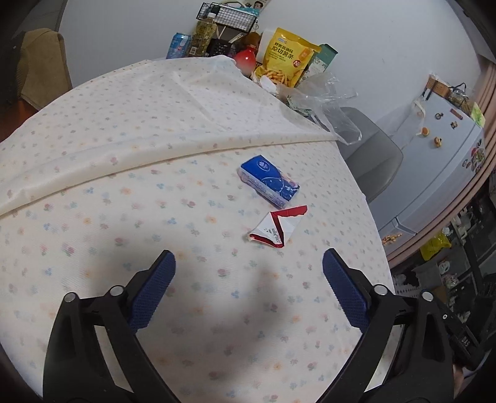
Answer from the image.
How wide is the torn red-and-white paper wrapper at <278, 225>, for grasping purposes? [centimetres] about 3.6 centimetres
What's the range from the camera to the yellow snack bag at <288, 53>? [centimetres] about 61.2 centimetres
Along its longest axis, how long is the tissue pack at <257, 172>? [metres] about 0.072 metres
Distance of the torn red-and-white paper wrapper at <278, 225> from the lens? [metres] about 0.208 metres
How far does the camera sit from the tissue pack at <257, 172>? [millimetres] about 230 millimetres
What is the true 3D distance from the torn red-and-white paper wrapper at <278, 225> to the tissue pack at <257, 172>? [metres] about 0.069 metres
